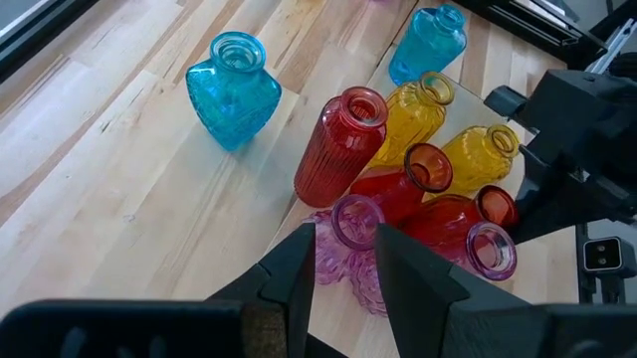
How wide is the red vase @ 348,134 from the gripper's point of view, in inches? Around 2.0 inches across.
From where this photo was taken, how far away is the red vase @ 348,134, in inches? Looks like 9.3 inches.
